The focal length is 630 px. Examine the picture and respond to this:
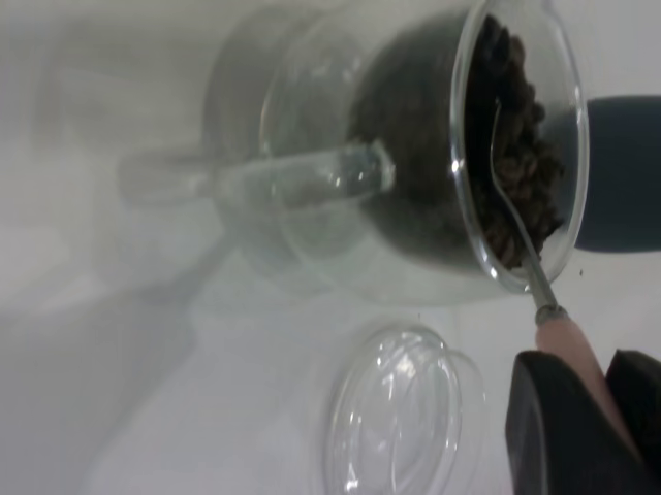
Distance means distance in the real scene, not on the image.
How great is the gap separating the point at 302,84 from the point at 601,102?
0.701ft

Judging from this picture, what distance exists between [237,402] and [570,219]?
124 millimetres

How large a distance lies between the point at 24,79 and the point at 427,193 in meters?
0.100

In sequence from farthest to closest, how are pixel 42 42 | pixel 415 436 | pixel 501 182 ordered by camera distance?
pixel 415 436 → pixel 501 182 → pixel 42 42

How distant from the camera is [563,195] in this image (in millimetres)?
209

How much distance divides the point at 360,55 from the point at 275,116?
0.177 feet

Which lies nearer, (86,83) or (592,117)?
(86,83)

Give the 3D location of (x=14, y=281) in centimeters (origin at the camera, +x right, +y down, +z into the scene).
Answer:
(-7.6, 0.6, 15.0)

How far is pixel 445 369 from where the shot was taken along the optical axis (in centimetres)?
30.3

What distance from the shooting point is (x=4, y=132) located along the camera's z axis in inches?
5.82

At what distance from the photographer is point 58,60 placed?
15.7cm

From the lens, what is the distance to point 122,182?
0.171 m

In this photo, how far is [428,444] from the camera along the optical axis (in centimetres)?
29.2

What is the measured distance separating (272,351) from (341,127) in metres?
0.086

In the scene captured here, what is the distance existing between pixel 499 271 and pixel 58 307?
4.42 inches

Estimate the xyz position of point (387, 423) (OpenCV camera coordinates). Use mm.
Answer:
(21, 71, 267)

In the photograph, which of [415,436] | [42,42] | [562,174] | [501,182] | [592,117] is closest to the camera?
[42,42]

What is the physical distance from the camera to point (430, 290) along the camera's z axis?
291mm

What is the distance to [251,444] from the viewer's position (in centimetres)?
21.0

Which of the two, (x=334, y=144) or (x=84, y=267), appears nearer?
(x=84, y=267)

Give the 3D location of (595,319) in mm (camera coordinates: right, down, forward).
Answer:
(188, 47, 466)

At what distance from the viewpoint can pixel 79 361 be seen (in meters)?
0.163

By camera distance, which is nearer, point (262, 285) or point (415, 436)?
point (262, 285)
